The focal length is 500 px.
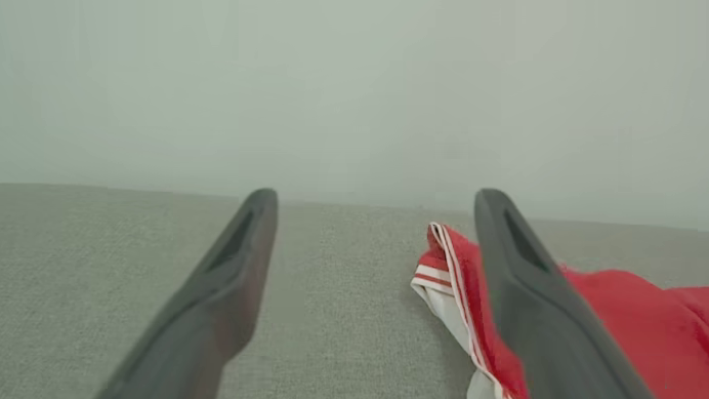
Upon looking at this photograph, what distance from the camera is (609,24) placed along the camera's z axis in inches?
21.76

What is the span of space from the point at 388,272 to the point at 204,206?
173 millimetres

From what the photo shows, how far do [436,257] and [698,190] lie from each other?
1.799ft

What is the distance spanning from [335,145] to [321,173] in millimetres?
42

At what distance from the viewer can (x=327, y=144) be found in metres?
0.599

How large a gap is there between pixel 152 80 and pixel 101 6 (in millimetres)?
90

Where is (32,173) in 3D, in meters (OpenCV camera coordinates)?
(-0.379, -0.031, 0.588)

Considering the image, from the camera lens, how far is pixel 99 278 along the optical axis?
0.330 m

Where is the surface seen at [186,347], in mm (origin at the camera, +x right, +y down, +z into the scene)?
(-24, 21, 74)

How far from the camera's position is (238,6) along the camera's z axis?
517 mm

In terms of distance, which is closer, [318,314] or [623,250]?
[318,314]

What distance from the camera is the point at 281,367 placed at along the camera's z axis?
279mm

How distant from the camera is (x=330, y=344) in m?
0.296

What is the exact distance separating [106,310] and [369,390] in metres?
0.163

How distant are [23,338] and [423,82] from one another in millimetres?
444

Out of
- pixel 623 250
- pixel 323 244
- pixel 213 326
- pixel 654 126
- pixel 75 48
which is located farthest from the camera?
pixel 654 126

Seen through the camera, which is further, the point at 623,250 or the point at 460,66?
the point at 460,66

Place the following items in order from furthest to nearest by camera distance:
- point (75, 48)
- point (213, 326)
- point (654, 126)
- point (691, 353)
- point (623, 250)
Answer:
point (654, 126)
point (75, 48)
point (623, 250)
point (691, 353)
point (213, 326)

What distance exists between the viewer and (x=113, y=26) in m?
0.519

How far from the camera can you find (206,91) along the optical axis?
21.98 inches

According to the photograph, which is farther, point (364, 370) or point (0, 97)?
point (0, 97)

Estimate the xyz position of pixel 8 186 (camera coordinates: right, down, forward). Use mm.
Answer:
(-302, -12, 437)

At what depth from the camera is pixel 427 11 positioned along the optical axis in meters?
0.532
